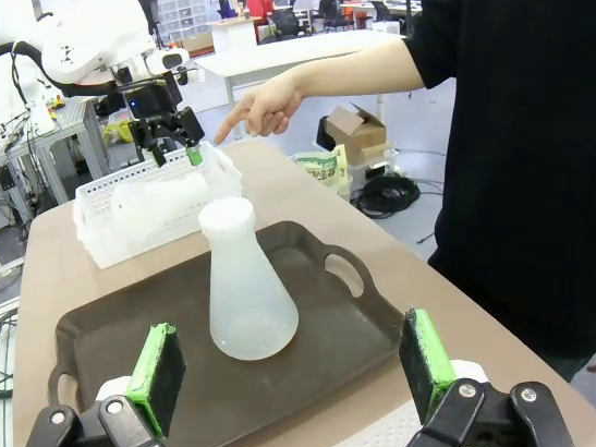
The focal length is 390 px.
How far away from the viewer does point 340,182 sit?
2093mm

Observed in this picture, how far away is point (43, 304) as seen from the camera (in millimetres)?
534

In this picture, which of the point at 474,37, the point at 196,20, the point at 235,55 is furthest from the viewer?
the point at 196,20

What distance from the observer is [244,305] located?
38.1cm

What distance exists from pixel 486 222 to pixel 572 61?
24.2cm

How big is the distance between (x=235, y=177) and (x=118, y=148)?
3.324 meters

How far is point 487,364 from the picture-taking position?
0.379 m

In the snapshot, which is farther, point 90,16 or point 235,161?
point 235,161

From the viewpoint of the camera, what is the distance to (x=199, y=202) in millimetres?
631

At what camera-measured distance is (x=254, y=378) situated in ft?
1.328

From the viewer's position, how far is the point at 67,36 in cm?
45.4

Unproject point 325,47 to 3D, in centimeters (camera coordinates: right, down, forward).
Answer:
(15.3, -95.9, 200.6)

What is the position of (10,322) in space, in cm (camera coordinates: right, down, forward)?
(-62.4, 21.0, 67.7)

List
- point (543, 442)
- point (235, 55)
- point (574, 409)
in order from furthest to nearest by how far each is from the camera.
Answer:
1. point (235, 55)
2. point (574, 409)
3. point (543, 442)

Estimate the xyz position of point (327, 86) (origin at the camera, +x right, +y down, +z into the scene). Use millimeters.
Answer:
(46, -211, 583)

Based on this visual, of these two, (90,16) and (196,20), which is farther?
(196,20)

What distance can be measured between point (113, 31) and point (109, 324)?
1.365 feet

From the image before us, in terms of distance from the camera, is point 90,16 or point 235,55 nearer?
point 90,16

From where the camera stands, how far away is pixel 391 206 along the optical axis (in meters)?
2.207

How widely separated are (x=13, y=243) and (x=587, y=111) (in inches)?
120.64

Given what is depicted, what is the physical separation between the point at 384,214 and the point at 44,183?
216.0cm

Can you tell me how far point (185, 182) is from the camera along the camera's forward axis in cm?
68.0

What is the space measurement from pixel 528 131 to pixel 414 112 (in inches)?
128.14
